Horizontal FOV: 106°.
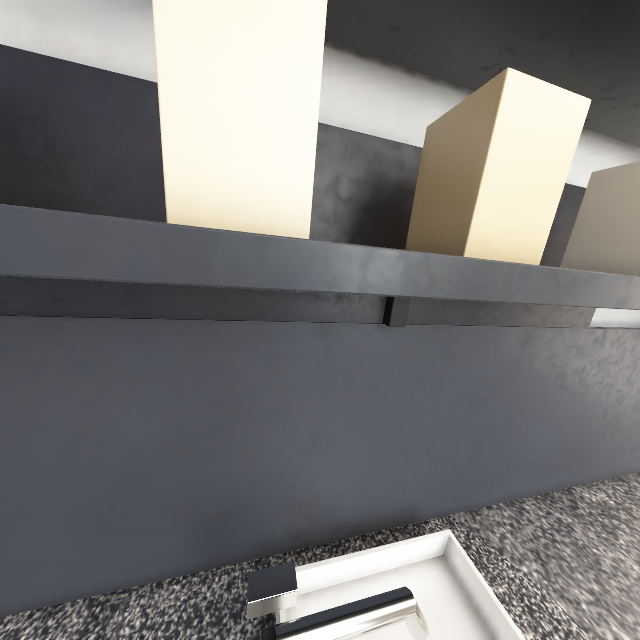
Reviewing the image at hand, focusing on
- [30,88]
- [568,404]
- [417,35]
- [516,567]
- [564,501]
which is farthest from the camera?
[564,501]

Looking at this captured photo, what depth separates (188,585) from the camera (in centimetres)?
56.0

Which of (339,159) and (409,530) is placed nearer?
(339,159)

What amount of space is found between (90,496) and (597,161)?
1345 mm

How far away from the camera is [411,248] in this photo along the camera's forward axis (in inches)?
14.42

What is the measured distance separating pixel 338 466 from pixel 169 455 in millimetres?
381

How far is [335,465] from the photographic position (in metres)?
0.598

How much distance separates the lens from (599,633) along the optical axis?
21.50 inches

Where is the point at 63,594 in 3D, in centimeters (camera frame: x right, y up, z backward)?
(-54.4, -58.3, -50.9)

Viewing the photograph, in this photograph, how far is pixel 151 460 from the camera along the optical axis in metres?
0.476

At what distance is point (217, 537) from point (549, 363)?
3.263 ft

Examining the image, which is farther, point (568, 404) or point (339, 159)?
point (568, 404)

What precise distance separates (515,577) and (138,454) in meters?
0.979

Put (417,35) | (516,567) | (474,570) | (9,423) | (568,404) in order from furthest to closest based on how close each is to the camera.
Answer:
(568,404)
(516,567)
(474,570)
(9,423)
(417,35)

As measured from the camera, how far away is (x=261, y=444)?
1.733 feet

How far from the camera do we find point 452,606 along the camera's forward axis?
0.552m

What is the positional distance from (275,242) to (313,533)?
2.580 feet

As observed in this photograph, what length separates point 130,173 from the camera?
13.82 inches

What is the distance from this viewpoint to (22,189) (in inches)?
12.90

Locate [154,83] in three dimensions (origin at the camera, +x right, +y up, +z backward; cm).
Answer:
(-22.9, 32.7, -33.1)

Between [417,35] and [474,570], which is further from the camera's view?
[474,570]

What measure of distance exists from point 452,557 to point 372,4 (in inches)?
43.79

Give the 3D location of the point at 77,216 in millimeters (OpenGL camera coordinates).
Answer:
(-144, 62, -143)
